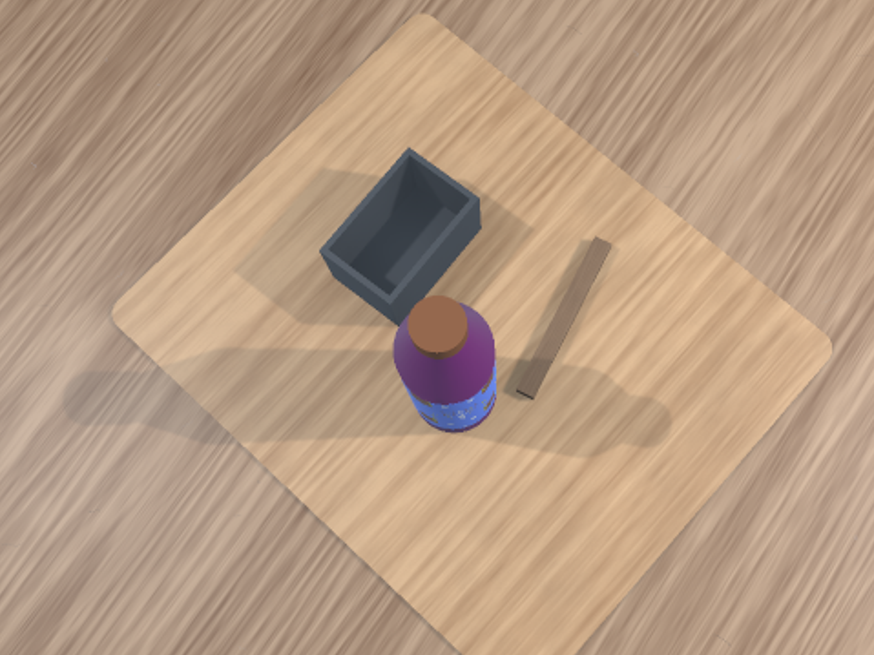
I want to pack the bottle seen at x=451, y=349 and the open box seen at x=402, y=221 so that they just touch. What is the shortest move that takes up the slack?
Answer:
0.031 meters
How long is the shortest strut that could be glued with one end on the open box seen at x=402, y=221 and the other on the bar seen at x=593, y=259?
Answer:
0.075 meters
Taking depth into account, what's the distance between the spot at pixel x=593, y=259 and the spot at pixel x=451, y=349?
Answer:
0.200 meters
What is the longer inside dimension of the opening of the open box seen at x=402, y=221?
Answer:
0.083 meters
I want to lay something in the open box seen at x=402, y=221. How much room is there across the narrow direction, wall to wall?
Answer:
0.051 meters
